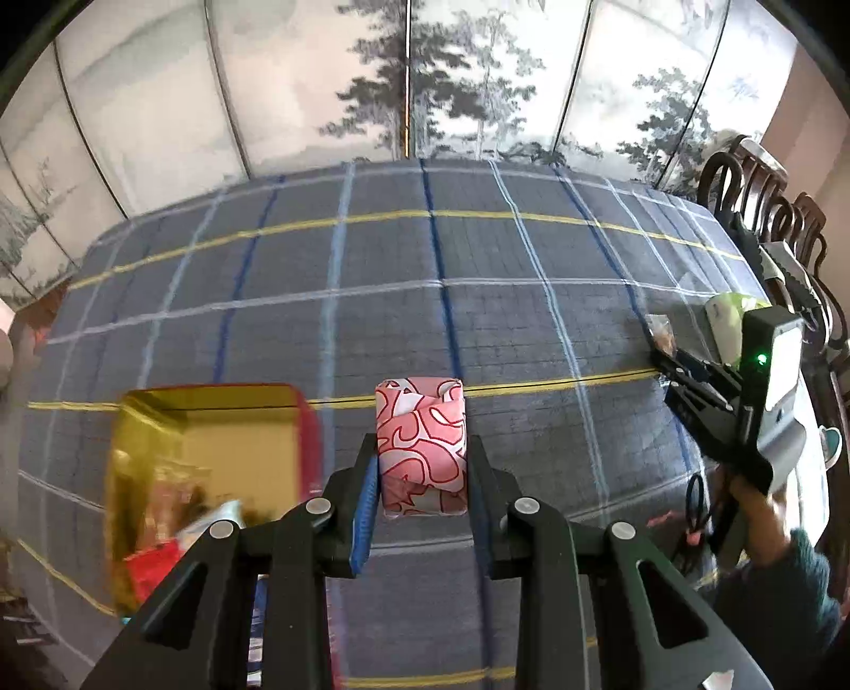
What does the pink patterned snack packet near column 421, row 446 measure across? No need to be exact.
It measures about 1 in.
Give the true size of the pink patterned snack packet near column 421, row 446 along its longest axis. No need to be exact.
It's about 2 in long.
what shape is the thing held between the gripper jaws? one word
Rectangular
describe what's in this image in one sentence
A black two-jaw gripper holds a small pink and red patterned packet over a table with a dark plaid cloth, with a gold-lined open box at the left, another handheld gripper at the right and panels painted with trees behind.
